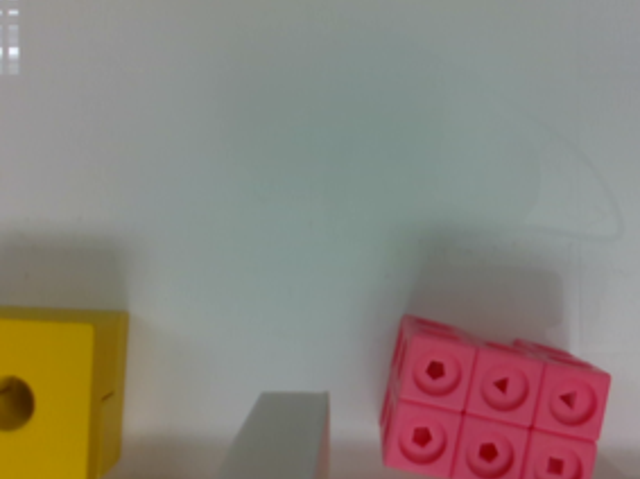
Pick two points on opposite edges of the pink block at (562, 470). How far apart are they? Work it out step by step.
Physical size ~ 1.9 cm
Edges: (525, 462), (591, 476)
Apparent size = sqrt((591 - 525)**2 + (476 - 462)**2) = 67 px
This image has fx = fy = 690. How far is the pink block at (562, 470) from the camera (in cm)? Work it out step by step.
Distance from the camera = focal length * physical size / apparent size = 690 * 1.9 / 67 = 19.6 cm
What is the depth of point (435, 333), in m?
0.209
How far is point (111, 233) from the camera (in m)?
0.234
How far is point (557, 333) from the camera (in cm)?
23.6
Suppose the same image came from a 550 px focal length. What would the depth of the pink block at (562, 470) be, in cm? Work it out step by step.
Distance from the camera = focal length * physical size / apparent size = 550 * 1.9 / 67 = 15.6 cm
